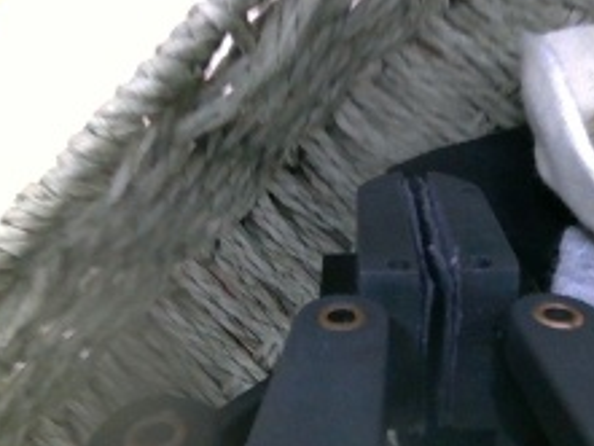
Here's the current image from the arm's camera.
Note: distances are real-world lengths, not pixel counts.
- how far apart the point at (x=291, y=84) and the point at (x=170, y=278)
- ~0.056 meters.
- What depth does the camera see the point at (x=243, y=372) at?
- ~0.137 meters.
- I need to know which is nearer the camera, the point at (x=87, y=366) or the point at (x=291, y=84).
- The point at (x=291, y=84).
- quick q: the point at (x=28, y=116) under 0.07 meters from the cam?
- No.
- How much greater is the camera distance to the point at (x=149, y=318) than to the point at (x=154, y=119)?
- ~0.062 meters.
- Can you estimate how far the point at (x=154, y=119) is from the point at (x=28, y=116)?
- ~0.103 meters.
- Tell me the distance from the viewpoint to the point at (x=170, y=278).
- ~0.135 meters.
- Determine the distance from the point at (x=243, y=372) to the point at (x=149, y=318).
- ~0.026 meters.
